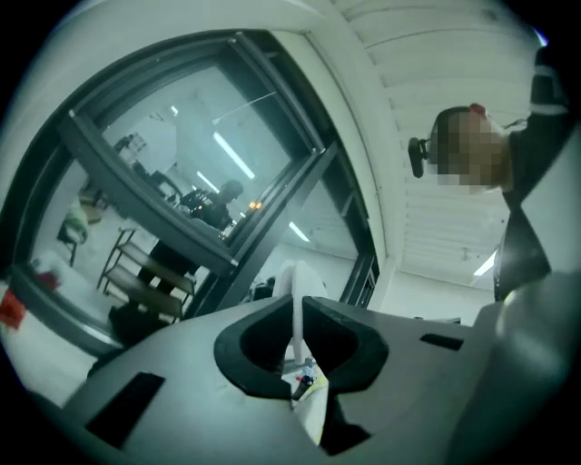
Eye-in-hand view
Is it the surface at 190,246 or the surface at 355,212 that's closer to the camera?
The surface at 190,246.
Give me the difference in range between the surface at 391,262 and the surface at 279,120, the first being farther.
1.86 m.
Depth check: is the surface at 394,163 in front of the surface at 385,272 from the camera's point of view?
Yes.
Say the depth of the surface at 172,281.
0.70 m.
